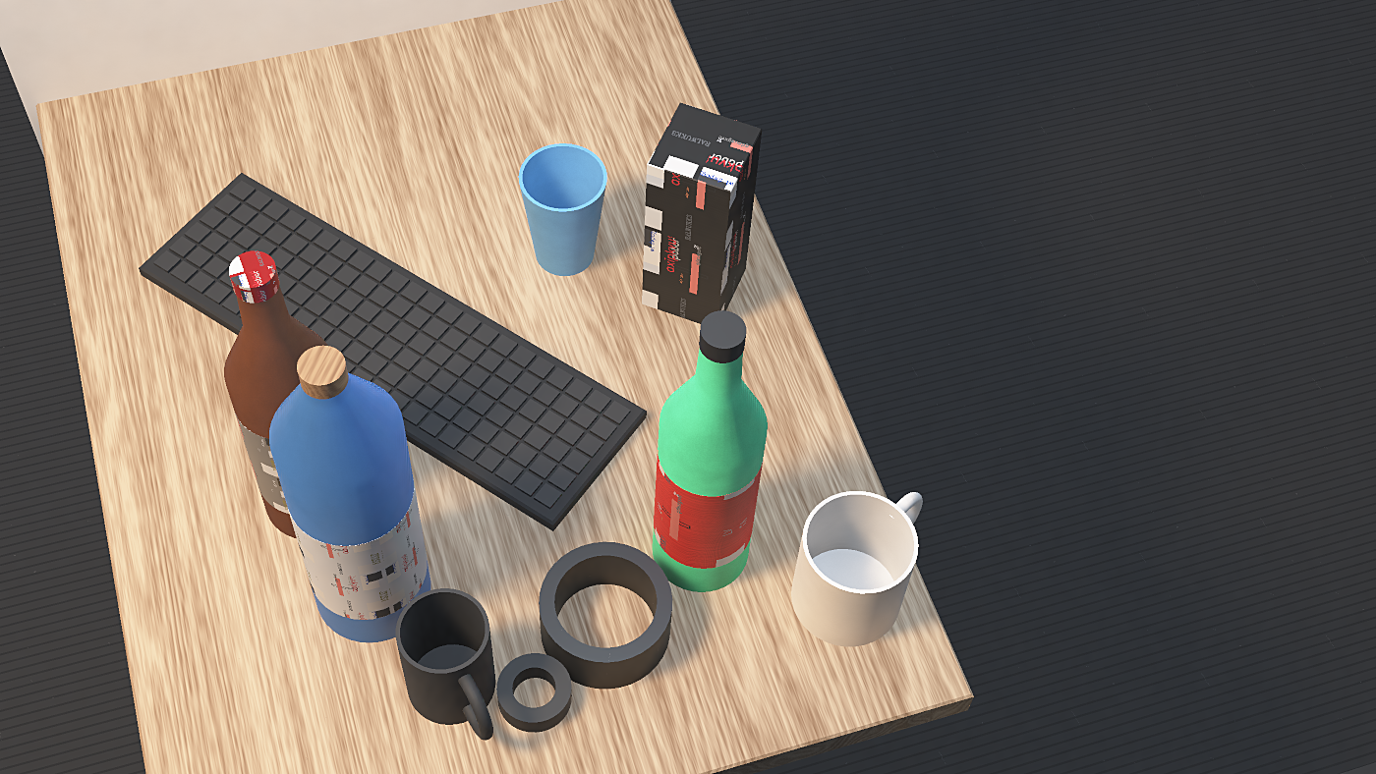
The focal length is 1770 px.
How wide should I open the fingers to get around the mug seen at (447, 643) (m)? 0.06 m
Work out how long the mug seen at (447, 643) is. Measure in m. 0.10 m
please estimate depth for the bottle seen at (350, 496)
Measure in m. 1.16 m
